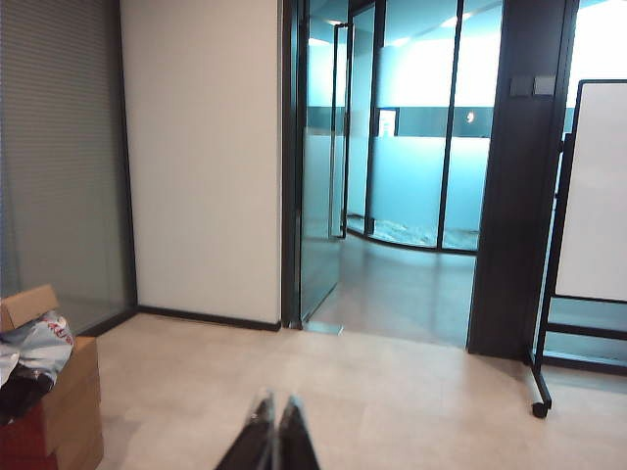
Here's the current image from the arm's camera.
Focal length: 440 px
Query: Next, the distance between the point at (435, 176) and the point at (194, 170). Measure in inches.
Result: 96.2 in
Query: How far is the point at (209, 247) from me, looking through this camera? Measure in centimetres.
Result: 261.1 cm
